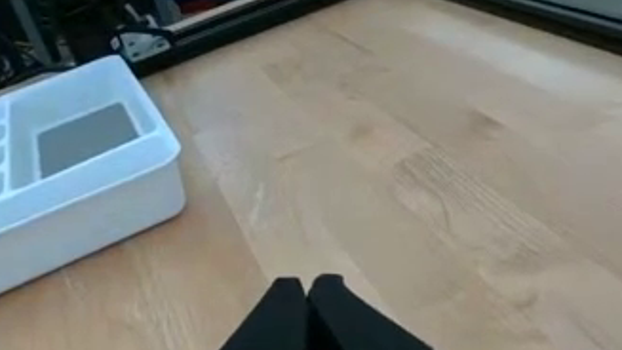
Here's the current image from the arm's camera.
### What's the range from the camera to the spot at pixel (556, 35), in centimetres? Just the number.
52.5

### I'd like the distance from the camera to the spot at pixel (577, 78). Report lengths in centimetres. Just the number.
45.5

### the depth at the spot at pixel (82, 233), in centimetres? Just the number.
39.3

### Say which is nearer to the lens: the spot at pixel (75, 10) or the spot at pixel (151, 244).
spot at pixel (151, 244)

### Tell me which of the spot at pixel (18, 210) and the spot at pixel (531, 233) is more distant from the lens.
spot at pixel (18, 210)

